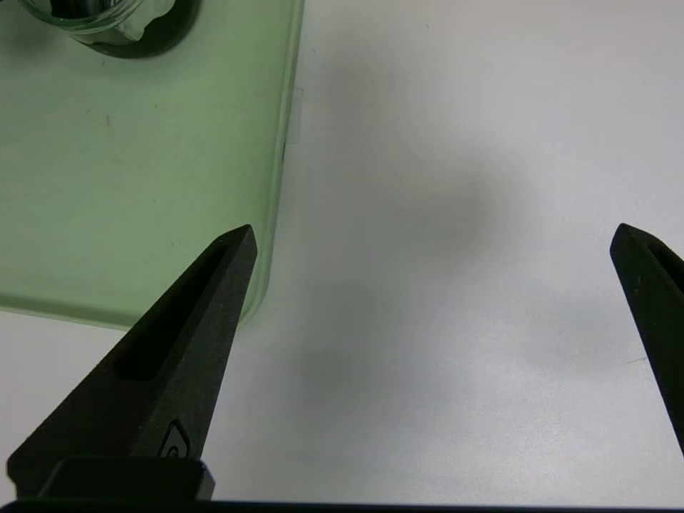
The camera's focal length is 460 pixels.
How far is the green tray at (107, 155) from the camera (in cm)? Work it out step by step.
Actual span ≈ 15.1 cm
Edges: (117, 59), (117, 325)
Apparent span = 325 − 59 = 266 px
Distance = focal length × actual span ÷ apparent span = 460 × 15.1 ÷ 266 = 26.1 cm
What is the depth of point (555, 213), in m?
0.24
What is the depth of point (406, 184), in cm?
24.5
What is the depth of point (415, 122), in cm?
24.4
